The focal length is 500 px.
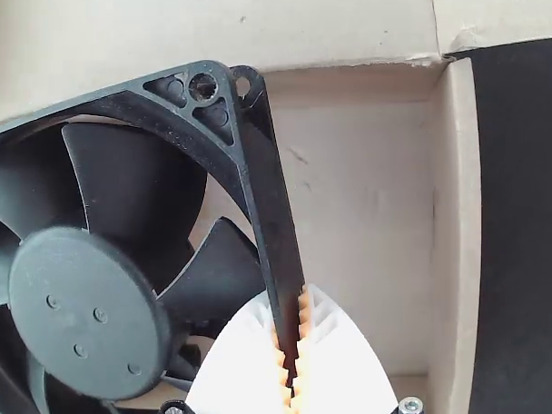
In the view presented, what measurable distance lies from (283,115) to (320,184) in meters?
0.04

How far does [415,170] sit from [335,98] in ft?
0.15

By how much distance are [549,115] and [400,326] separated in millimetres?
120

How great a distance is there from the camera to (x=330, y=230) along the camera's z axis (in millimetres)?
222

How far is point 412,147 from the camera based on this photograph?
0.21 meters

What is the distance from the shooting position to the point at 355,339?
4.71 inches

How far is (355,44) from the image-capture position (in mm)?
129

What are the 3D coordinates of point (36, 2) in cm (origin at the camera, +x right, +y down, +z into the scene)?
(-9.4, -8.0, 15.6)

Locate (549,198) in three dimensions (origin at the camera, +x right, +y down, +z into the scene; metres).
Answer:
(0.123, -0.004, 0.195)

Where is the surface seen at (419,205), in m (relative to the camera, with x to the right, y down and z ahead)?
(0.062, -0.001, 0.210)

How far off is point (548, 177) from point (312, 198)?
0.11m

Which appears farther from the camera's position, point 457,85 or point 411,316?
point 411,316

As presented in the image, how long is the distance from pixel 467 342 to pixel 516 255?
9.6cm

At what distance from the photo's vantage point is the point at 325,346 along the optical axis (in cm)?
11.7

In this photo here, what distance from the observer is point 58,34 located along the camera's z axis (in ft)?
0.51

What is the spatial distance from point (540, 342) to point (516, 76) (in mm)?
125

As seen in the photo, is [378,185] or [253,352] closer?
[253,352]

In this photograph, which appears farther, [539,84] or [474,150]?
[539,84]

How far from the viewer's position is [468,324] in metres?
0.12

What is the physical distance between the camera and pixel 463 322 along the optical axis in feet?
0.41

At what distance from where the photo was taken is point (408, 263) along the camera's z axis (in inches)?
8.43
